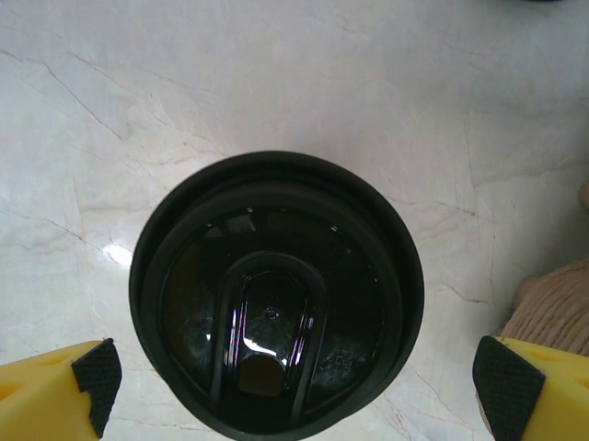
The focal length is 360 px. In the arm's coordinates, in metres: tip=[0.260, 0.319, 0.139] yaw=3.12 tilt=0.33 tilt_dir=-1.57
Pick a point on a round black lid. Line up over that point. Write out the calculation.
Round black lid: at (277, 285)
Going straight down, the gripper lands at: (296, 347)
Gap right in the image ≈ -0.005 m
Gap up in the image ≈ 0.017 m
Image right, in the arm's axes = (cos(yaw), sin(yaw)) = (cos(3.12), sin(3.12)) = (-1.000, 0.022)
Image up, in the arm's axes = (-sin(yaw), cos(yaw)) = (-0.022, -1.000)
Move = gap right × image right + gap up × image up = -0.005 × (-1.000, 0.022) + 0.017 × (-0.022, -1.000) = (0.005, -0.017) m
Target = tip + move = (0.260, 0.319) + (0.005, -0.017) = (0.265, 0.302) m
Length of the move = √(0.005² + (-0.017)²) = 0.018 m
Lined up already (within 0.02 m)? 0.018 < 0.02, so yes
